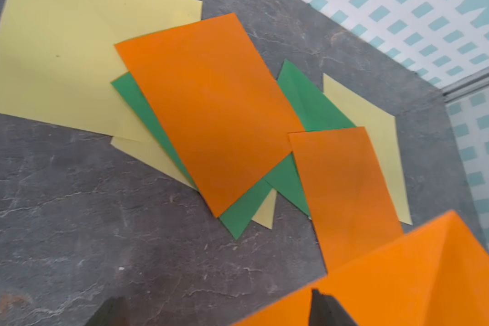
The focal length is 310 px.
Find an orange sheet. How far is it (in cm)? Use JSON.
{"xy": [224, 111], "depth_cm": 35.4}
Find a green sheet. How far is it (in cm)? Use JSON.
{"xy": [318, 113], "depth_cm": 45.0}
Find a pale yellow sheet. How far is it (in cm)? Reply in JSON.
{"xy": [78, 5], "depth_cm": 29.8}
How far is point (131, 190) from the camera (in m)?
0.269
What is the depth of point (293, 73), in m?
0.450
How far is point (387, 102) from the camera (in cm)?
57.7
